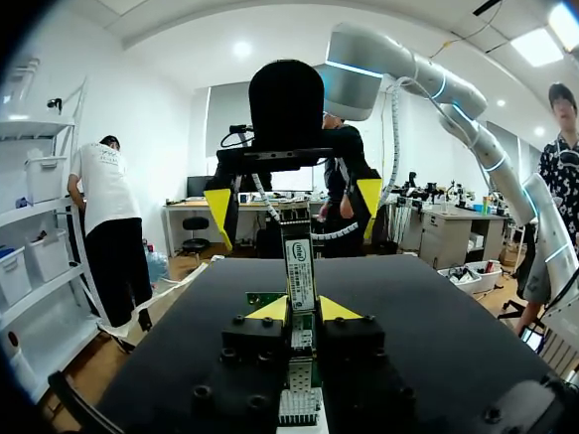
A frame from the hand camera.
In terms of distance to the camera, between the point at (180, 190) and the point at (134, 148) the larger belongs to the point at (180, 190).
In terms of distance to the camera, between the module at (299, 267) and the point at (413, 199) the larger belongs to the point at (413, 199).
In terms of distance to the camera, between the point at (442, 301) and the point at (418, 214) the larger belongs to the point at (418, 214).
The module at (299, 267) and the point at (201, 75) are 3.33 metres apart.
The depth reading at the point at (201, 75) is 2.35 metres.
